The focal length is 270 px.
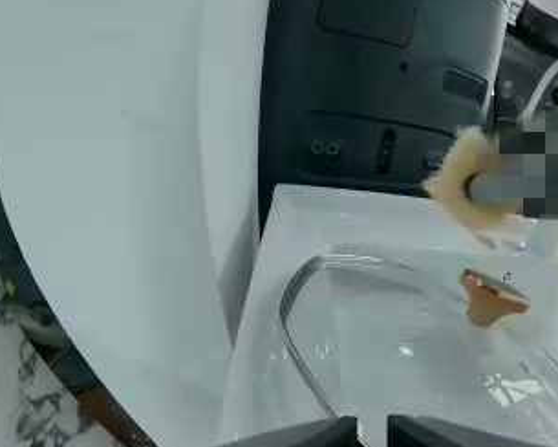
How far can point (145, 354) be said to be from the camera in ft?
0.993

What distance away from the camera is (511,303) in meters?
0.146

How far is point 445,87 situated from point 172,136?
0.492m

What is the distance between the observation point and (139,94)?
190 mm

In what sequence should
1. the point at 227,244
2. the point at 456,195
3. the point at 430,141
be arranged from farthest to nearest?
the point at 430,141
the point at 227,244
the point at 456,195

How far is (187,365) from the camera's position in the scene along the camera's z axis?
0.993 feet

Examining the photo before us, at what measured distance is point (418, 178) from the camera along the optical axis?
0.527m

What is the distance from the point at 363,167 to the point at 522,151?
1.165 feet

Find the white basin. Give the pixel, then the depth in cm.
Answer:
[317, 220], 35.9 cm

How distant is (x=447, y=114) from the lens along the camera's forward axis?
474 mm

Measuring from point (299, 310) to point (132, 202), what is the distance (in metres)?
0.158

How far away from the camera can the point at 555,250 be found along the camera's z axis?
0.992ft

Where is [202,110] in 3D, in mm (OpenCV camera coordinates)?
(-55, -78, 199)

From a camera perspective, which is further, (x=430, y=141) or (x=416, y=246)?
(x=430, y=141)

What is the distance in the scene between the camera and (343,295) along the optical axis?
303 millimetres

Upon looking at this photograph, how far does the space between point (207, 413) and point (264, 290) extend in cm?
26.3

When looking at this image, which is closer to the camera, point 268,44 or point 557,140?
point 557,140

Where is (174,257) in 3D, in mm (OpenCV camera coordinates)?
(-90, 27, 243)
